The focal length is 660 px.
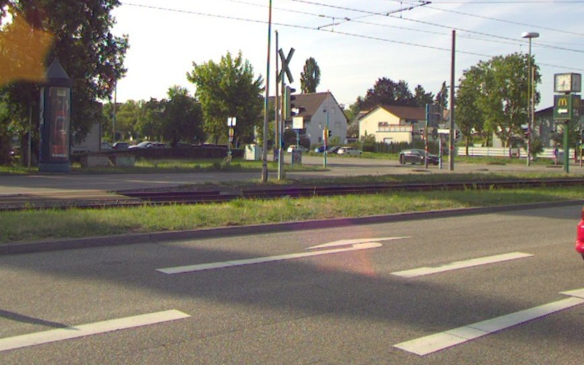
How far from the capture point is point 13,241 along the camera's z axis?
7.58 m

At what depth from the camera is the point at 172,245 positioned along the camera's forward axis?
330 inches

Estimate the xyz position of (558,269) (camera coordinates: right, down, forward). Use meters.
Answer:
(3.03, 0.95, 8.32)

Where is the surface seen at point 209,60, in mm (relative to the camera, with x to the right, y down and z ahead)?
(-8336, -11705, 65352)

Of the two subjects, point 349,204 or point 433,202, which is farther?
point 433,202

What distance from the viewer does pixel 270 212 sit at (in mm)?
11050

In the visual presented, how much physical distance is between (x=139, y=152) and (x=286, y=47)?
89.3ft

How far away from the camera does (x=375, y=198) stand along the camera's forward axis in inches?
550

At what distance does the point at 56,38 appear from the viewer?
118 feet

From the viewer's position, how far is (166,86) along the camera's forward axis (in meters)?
59.6

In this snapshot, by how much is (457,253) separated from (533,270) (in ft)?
3.39

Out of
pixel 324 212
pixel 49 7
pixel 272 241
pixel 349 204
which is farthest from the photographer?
pixel 49 7

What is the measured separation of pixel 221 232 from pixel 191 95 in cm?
5340

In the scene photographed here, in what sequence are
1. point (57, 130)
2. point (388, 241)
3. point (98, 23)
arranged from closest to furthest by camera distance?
point (388, 241), point (57, 130), point (98, 23)

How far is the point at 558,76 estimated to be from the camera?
39078mm

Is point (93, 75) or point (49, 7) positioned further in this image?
point (93, 75)

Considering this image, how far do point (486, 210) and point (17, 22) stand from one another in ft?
107

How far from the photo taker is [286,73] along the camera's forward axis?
78.7 ft

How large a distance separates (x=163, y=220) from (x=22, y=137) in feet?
111

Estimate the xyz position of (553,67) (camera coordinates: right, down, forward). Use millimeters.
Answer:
(14362, -6250, 39090)

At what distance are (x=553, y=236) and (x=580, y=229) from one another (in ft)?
8.34

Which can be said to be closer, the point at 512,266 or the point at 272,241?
the point at 512,266

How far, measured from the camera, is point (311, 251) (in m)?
8.49
